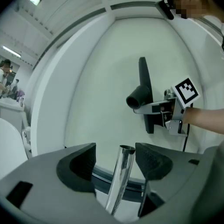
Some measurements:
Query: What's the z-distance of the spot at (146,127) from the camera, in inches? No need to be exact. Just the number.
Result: 8
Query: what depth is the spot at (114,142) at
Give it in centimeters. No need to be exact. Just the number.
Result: 26
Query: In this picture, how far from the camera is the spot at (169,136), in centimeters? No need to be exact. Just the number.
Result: 19
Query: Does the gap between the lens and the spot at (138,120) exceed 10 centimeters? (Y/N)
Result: Y.
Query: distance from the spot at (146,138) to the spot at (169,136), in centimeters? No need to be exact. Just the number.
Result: 9
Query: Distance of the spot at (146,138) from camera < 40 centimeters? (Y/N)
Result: Y.
